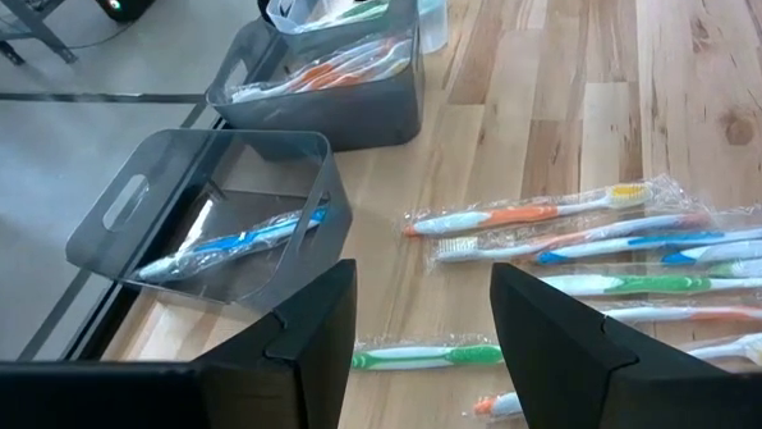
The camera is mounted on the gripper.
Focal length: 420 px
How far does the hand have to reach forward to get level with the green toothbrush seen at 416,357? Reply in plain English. To be level with the green toothbrush seen at 416,357, the gripper must still advance 131 millimetres.
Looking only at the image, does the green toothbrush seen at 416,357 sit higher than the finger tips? No.
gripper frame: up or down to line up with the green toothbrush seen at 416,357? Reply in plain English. To aim directly at the green toothbrush seen at 416,357, the end effector must shift, in its own frame, down.
